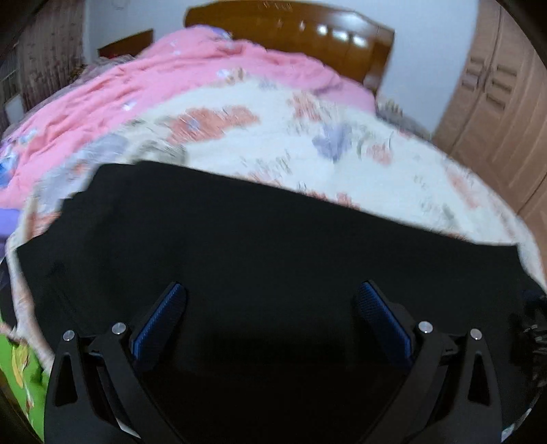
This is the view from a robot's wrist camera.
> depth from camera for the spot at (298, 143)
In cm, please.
25.1 centimetres or so.
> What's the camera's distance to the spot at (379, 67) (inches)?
It's roughly 40.8 inches from the lens.
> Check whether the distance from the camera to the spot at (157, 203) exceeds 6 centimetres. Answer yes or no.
yes
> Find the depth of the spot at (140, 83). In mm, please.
About 487 millimetres.
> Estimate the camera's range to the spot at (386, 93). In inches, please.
48.3 inches from the camera.
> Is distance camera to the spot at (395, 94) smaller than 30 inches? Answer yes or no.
no
